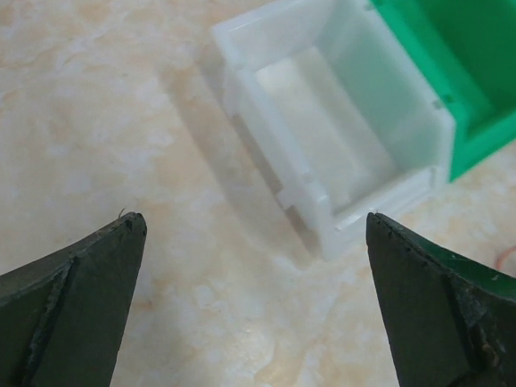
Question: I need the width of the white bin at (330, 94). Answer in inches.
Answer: I'd put it at 5.2 in.

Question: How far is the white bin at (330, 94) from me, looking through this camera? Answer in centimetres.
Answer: That's 34.7 cm.

